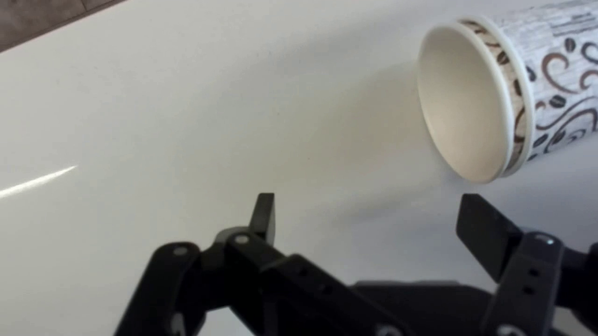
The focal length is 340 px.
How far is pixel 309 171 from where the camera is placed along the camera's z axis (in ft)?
0.821

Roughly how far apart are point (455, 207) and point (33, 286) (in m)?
0.359

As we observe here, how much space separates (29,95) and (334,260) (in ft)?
0.826

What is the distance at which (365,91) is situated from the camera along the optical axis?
22.8cm

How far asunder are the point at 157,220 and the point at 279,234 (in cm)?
9.6

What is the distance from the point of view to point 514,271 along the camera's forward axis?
0.092m

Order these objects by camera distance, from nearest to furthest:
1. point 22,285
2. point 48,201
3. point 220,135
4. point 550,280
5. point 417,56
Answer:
point 550,280 < point 417,56 < point 220,135 < point 48,201 < point 22,285

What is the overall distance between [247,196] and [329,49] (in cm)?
12.1

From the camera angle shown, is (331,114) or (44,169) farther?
(44,169)

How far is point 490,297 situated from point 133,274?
0.927 ft

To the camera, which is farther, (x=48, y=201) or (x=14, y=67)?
(x=48, y=201)

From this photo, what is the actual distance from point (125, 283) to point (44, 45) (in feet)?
0.636

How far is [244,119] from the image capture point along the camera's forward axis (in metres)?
0.238

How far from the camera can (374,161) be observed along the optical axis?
0.806 feet

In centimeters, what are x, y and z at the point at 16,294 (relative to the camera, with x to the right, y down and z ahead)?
(-25.2, 11.1, 30.3)

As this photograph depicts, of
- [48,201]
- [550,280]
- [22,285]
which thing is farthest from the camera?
[22,285]

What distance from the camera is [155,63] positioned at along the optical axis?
226mm

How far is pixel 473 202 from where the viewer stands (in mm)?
147

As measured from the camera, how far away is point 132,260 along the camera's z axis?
285 mm

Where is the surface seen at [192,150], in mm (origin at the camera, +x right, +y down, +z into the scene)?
(-78, -14, 247)

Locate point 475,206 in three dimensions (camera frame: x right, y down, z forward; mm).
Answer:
(74, 16, 146)

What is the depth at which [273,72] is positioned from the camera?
225 millimetres
